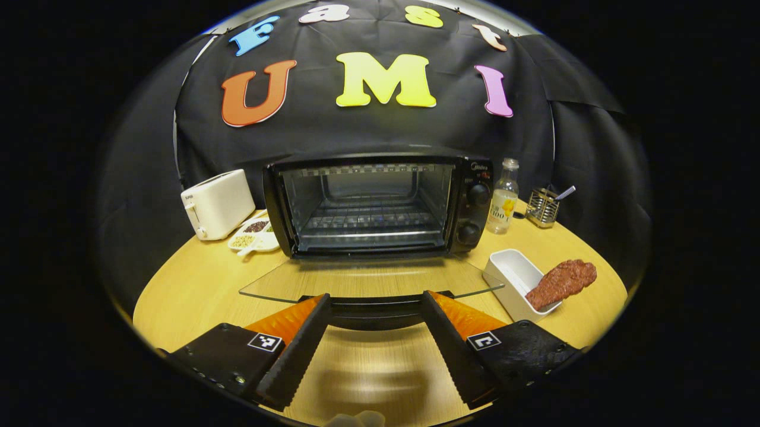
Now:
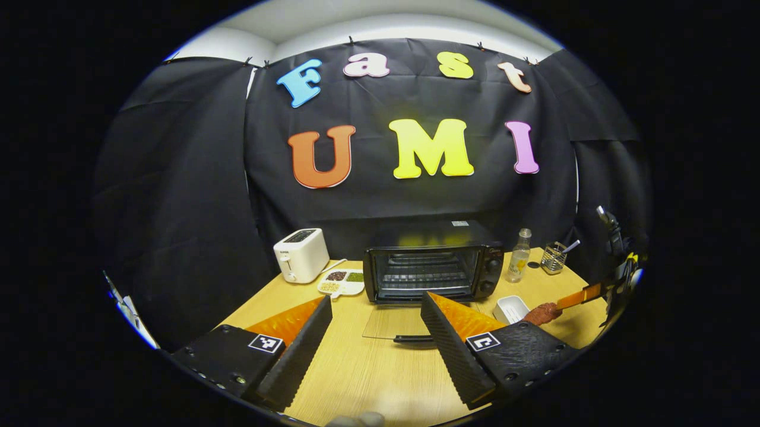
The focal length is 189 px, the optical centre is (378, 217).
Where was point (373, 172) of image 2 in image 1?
[310, 102]
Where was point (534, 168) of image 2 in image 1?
[508, 112]
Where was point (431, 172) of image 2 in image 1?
[383, 100]
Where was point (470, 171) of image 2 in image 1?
[431, 102]
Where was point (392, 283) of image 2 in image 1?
[323, 231]
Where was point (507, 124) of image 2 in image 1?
[477, 67]
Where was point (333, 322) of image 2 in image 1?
[238, 293]
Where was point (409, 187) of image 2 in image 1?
[355, 116]
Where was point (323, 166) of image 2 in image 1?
[254, 101]
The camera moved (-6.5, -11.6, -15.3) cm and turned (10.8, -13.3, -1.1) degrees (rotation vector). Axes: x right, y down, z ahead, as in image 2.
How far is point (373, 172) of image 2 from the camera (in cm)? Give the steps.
Same point in image 1: (310, 102)
Lens distortion: too large to triangulate
Depth by eye ~ 71.7 cm
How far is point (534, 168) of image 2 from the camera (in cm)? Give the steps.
Same point in image 1: (508, 112)
Lens distortion: too large to triangulate
Depth by eye ~ 60.4 cm
